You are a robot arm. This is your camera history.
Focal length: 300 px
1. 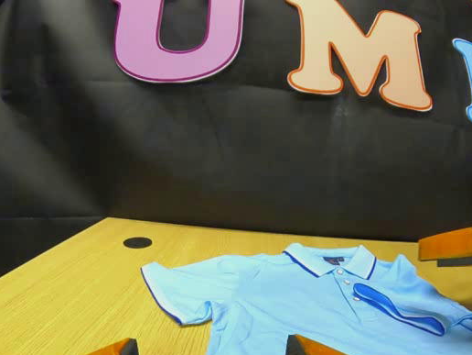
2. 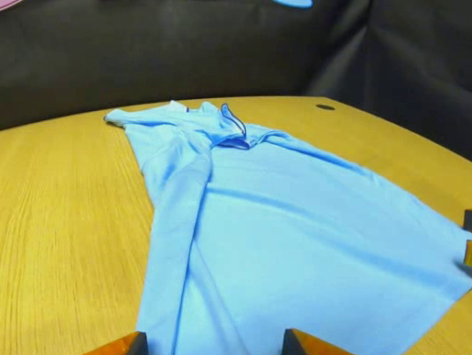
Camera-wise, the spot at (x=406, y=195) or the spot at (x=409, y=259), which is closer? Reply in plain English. Comparing the spot at (x=406, y=195) and the spot at (x=409, y=259), the smaller distance from the camera belongs to the spot at (x=409, y=259).
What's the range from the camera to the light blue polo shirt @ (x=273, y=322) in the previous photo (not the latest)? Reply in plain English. The light blue polo shirt @ (x=273, y=322) in the previous photo (not the latest) appears at a camera distance of 11.2 inches.
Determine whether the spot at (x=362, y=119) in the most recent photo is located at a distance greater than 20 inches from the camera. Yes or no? Yes
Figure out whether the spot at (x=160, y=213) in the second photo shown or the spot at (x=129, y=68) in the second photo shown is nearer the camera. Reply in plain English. Between the spot at (x=129, y=68) in the second photo shown and the spot at (x=160, y=213) in the second photo shown, the one closer to the camera is the spot at (x=160, y=213) in the second photo shown.
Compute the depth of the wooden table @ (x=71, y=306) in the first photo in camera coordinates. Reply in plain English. The depth of the wooden table @ (x=71, y=306) in the first photo is 10.7 inches.
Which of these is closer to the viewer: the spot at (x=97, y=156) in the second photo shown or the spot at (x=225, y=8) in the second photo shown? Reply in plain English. Out of the spot at (x=97, y=156) in the second photo shown and the spot at (x=225, y=8) in the second photo shown, closest to the camera is the spot at (x=97, y=156) in the second photo shown.
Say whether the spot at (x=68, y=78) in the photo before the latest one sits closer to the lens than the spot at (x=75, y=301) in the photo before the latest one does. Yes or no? No
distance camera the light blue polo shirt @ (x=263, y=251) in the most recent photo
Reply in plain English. The camera depth at the light blue polo shirt @ (x=263, y=251) in the most recent photo is 8.7 inches.
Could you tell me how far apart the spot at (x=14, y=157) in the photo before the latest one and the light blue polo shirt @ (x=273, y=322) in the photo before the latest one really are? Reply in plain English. The Euclidean distance from the spot at (x=14, y=157) in the photo before the latest one to the light blue polo shirt @ (x=273, y=322) in the photo before the latest one measures 26.1 inches.
